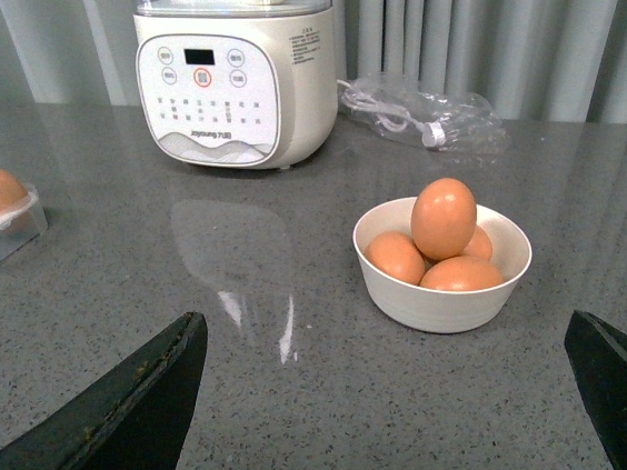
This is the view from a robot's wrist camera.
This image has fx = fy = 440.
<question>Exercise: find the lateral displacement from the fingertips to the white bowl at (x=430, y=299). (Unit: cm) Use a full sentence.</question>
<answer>Measured left/right from the fingertips, the white bowl at (x=430, y=299) sits 4.3 cm to the right.</answer>
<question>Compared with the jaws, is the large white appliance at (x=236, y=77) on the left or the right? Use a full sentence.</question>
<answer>With the gripper as reference, the large white appliance at (x=236, y=77) sits to the left.</answer>
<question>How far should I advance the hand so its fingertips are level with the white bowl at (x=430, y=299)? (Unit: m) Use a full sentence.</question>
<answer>Counting only the direction the gripper points, the white bowl at (x=430, y=299) is ahead of the jaw tips by 0.127 m.</answer>
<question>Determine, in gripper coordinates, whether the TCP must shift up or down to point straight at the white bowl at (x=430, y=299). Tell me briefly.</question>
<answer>It's down.</answer>
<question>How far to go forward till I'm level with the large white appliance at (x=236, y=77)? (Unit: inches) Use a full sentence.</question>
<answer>In the gripper's forward direction, the gap from the tips to the large white appliance at (x=236, y=77) measures 14.1 in.</answer>
